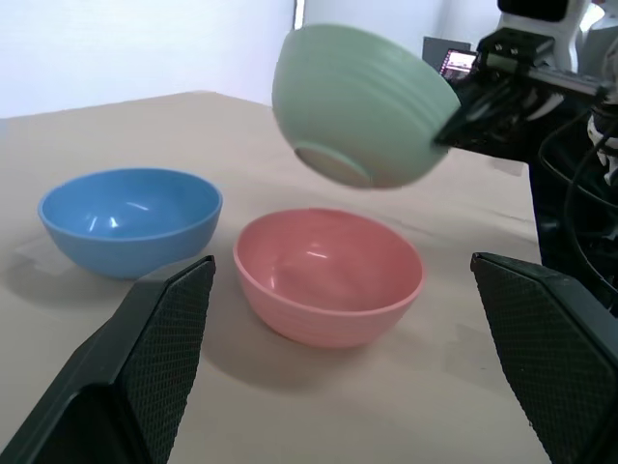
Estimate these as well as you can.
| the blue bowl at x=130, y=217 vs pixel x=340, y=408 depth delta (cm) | 13.5 |
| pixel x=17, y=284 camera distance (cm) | 27.6 |
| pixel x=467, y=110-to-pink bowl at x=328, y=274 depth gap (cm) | 9.5 |
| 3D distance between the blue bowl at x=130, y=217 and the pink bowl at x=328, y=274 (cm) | 18.8 |
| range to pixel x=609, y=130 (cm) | 34.4 |
